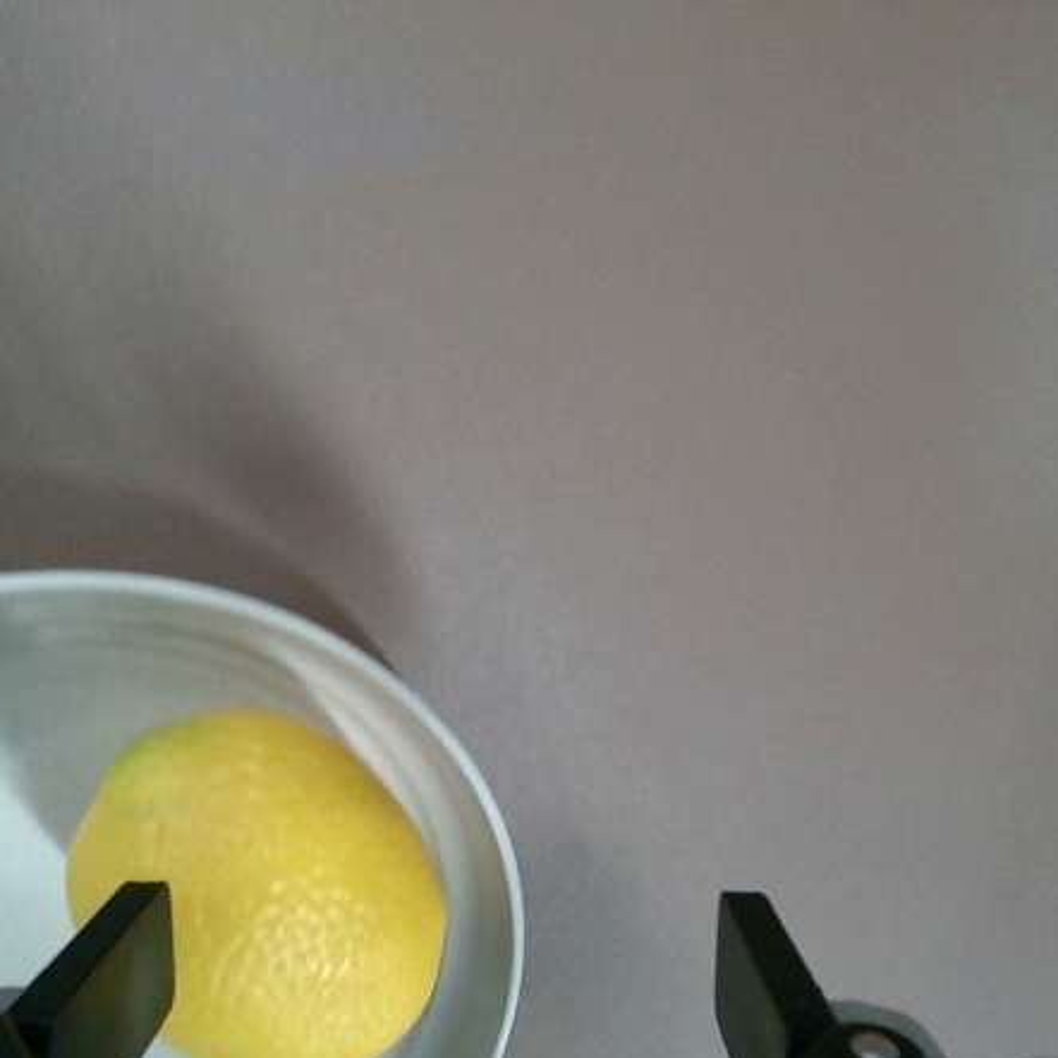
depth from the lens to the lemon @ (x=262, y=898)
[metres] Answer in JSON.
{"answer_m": 0.154}
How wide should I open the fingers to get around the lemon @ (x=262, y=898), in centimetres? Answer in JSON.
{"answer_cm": 4.7}
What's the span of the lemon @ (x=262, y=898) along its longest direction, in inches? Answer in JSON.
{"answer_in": 2.8}
